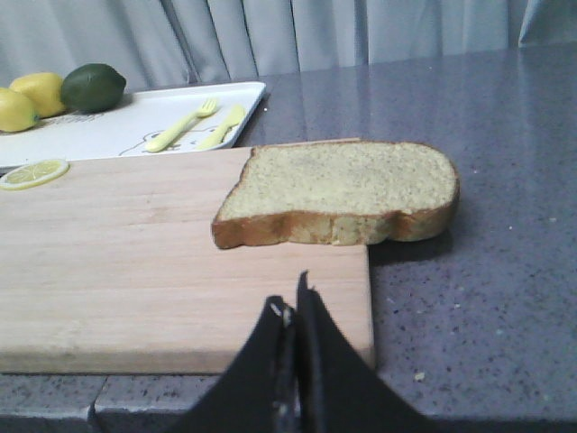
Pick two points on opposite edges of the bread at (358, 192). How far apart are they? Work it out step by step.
Physical span: about 14.0 cm
Edges: (226, 196), (458, 190)
Span in the image = sqrt((458 - 226)^2 + (196 - 190)^2) = 232 px
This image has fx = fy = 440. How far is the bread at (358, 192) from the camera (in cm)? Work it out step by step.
Depth = focal length * physical span / span in the image = 440 * 14.0 / 232 = 26.6 cm
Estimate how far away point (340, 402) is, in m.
0.068
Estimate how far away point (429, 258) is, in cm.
25.3
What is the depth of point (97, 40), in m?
0.745
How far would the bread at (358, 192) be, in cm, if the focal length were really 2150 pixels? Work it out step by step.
Depth = focal length * physical span / span in the image = 2150 * 14.0 / 232 = 129.7 cm
